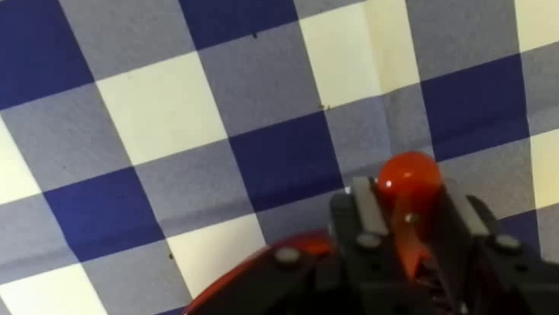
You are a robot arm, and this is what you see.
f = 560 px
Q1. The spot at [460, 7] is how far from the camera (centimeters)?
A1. Close to 23.4 cm.

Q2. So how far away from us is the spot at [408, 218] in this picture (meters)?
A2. Its depth is about 0.161 m.

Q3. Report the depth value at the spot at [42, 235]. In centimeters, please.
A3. Somewhere near 27.1 cm.

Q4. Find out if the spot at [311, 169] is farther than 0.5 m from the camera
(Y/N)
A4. N

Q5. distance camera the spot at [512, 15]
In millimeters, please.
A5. Close to 236 mm.

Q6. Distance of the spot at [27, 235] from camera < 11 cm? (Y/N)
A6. N

